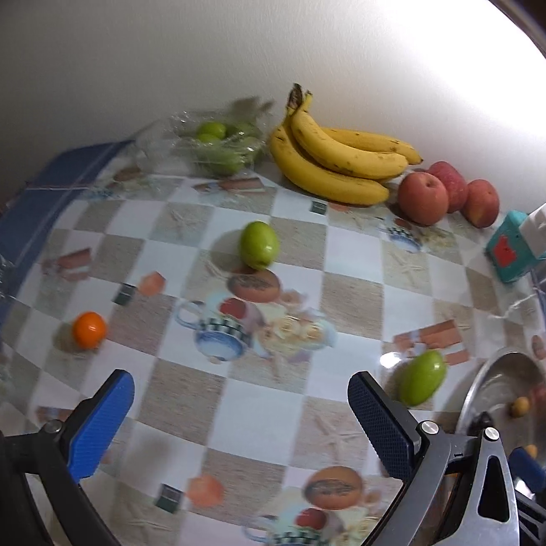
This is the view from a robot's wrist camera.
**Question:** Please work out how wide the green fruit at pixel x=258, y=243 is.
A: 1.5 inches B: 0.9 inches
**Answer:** A

